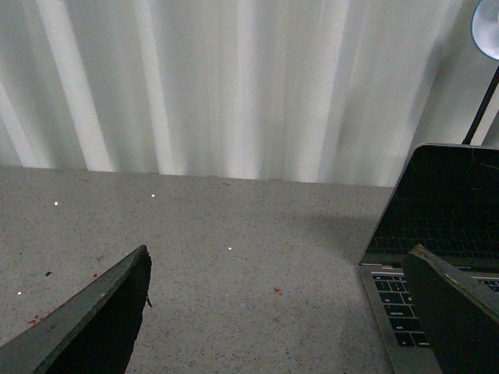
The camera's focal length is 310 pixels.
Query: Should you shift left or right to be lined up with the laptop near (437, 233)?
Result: right
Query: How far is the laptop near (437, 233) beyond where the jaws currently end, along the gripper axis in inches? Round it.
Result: 9
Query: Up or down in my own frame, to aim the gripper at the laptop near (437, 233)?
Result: down
